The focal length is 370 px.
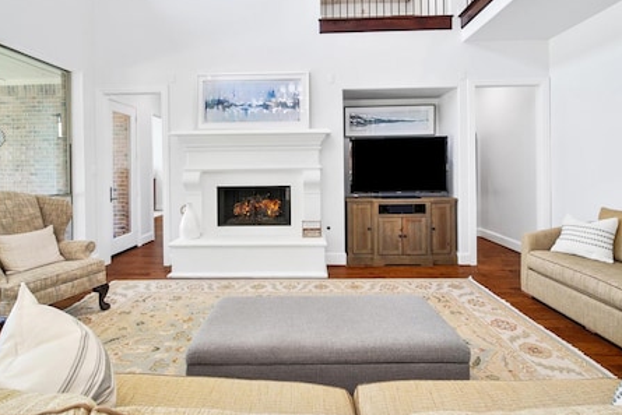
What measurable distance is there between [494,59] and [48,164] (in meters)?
5.29

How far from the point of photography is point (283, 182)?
4551mm

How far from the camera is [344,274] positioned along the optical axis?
431 centimetres

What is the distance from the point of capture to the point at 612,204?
3.63m

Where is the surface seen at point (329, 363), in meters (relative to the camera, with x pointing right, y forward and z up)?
(0.08, 1.76, -0.70)

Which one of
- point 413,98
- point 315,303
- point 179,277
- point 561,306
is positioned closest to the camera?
point 315,303

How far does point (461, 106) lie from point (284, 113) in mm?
2153

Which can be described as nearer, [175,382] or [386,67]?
[175,382]

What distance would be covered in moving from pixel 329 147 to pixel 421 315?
282 centimetres

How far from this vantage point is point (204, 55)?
4446 mm

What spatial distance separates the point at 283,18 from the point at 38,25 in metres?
2.61

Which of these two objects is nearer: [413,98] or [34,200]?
[34,200]

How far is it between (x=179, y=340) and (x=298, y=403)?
5.54 ft

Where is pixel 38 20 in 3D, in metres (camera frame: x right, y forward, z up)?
(-2.74, 3.52, 1.88)

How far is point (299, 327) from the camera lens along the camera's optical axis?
6.31 feet

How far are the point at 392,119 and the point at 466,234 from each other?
177cm

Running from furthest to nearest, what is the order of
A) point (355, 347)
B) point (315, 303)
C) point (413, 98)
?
point (413, 98) → point (315, 303) → point (355, 347)

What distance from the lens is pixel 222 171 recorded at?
14.7ft

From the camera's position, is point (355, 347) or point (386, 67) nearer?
point (355, 347)

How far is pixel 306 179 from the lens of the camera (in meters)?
4.44

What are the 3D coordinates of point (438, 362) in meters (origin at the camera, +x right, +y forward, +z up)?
(0.58, 1.79, -0.70)

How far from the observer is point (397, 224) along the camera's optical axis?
15.2ft

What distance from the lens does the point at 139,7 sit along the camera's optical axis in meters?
4.39
